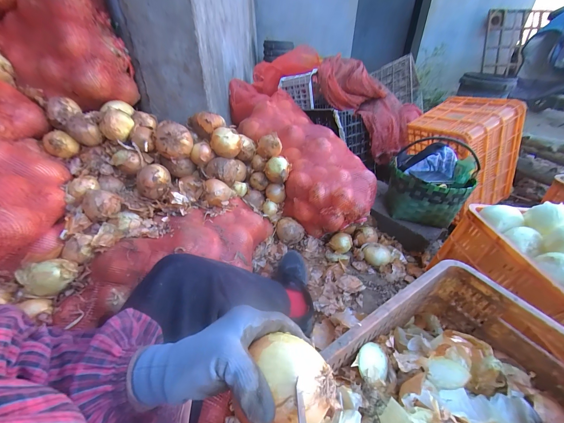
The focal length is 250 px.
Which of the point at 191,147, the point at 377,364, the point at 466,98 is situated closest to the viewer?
the point at 377,364

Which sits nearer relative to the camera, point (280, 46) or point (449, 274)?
point (449, 274)

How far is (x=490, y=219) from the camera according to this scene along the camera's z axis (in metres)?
0.635

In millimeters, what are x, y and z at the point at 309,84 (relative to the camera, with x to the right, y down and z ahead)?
(123, -568, 1104)

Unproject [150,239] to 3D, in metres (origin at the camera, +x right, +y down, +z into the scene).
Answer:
(-0.342, 0.072, 0.639)

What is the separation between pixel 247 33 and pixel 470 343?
239.5 cm

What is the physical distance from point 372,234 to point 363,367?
55.7 cm

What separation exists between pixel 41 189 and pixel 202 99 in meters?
0.518

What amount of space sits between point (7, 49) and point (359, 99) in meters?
1.197

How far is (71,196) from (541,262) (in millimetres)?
1121

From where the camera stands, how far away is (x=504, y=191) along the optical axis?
112.8 centimetres

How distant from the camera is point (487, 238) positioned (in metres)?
0.637

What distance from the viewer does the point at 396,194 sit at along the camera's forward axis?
35.43 inches

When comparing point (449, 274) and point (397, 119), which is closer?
point (449, 274)

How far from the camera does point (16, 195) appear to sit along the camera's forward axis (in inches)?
21.12

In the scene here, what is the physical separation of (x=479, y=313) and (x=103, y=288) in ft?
2.654

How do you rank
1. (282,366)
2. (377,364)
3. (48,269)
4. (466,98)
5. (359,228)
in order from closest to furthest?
(282,366) → (377,364) → (48,269) → (359,228) → (466,98)

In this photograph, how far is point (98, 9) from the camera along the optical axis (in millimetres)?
717

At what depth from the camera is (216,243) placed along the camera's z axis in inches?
25.99

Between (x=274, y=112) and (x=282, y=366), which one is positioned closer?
(x=282, y=366)

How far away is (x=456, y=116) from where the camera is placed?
1060 mm

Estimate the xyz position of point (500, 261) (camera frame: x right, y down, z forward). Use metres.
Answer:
(0.542, 0.125, 0.611)

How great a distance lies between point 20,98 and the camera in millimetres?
667
